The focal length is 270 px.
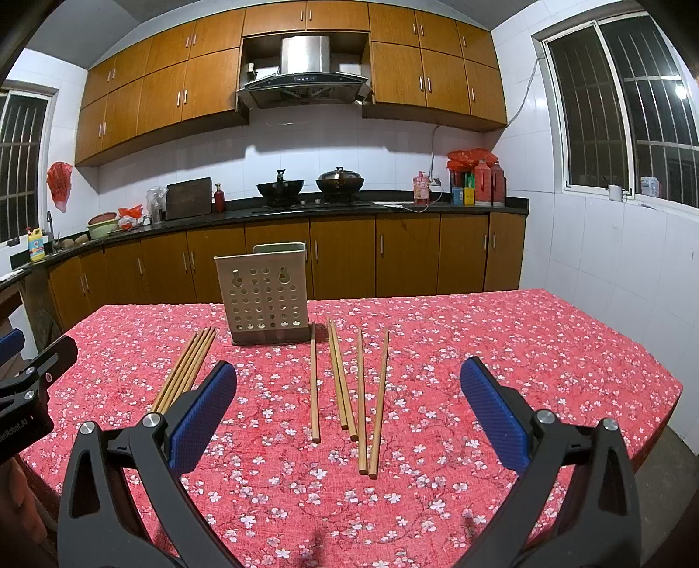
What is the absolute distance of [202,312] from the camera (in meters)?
0.505

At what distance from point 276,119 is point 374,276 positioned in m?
1.410

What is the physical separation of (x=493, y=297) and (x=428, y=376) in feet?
1.152

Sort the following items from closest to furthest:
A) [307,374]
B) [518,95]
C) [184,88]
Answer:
1. [307,374]
2. [184,88]
3. [518,95]

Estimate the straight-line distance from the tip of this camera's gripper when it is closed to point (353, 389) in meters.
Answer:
0.192

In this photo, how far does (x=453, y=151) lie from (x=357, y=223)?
1.238 metres

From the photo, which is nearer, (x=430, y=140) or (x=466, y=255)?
(x=466, y=255)

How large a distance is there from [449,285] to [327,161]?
1.271 metres

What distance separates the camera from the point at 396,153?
6.366 feet

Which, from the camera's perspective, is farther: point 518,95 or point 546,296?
point 518,95

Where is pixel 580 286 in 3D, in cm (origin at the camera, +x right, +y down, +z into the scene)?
(140.7, 1.8, 119.4)

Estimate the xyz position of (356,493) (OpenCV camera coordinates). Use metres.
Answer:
(0.006, 0.170, 0.171)

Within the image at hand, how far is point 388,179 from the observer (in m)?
1.995

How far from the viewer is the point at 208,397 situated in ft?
0.272

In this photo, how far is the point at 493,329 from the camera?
424 mm

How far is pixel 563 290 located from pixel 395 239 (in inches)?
46.26

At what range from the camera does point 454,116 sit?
1635 millimetres

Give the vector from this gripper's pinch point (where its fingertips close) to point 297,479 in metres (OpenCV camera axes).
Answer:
(-0.045, 0.130, 0.054)

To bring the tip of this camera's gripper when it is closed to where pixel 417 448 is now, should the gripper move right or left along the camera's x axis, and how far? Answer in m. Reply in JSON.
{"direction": "right", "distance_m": 0.063}

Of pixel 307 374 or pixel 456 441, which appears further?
pixel 307 374

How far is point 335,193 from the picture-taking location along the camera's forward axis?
168.2cm

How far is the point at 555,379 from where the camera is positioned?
0.268 metres

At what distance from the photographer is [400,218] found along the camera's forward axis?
1.535 meters

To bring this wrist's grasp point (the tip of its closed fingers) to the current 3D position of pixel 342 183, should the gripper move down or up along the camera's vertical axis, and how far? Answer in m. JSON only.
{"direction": "up", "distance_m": 0.662}

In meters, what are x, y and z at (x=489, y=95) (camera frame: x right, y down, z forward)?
(1.093, -1.473, 1.514)

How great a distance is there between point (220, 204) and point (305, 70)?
116.3 centimetres

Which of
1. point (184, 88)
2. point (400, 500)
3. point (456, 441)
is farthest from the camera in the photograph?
point (184, 88)
